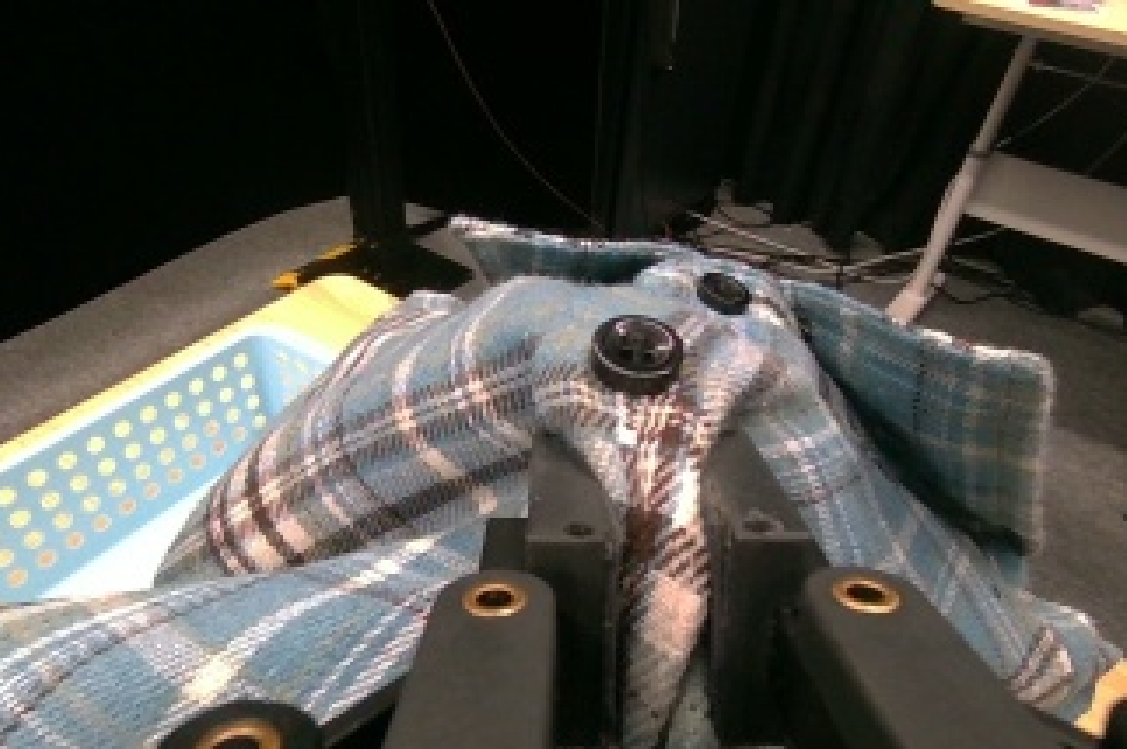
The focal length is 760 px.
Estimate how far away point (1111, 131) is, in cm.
158.0
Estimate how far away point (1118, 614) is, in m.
1.23
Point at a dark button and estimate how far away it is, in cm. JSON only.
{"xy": [635, 344], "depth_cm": 11.0}
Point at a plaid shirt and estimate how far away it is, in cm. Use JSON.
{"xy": [54, 726], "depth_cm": 8.4}
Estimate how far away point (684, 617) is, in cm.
8.5
